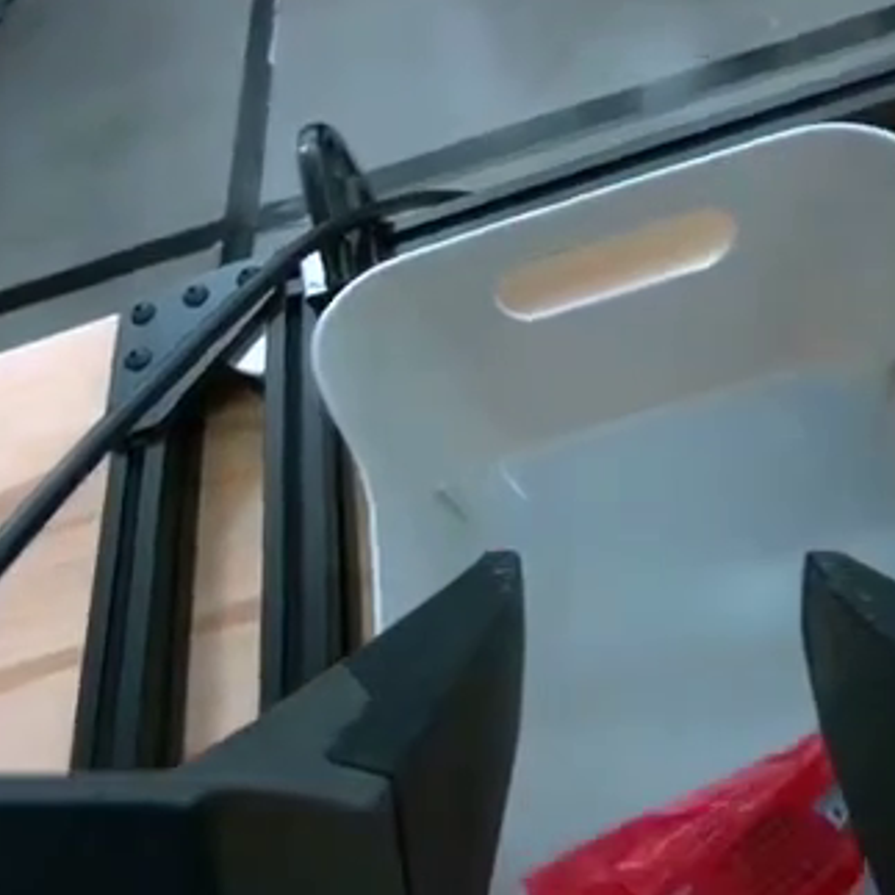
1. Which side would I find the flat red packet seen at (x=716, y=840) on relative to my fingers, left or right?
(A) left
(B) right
B
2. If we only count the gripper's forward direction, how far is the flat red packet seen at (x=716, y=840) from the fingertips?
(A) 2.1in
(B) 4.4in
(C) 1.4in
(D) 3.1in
A
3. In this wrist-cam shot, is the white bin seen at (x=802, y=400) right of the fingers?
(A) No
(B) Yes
B
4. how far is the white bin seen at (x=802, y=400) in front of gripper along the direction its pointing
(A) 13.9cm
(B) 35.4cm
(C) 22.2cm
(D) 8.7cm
A
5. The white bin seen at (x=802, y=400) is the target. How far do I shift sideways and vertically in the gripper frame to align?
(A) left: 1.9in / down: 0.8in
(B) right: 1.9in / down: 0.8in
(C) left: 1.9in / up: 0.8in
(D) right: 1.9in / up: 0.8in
B
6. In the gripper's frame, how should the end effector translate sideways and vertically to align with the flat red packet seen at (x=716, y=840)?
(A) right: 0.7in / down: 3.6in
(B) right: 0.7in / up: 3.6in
A
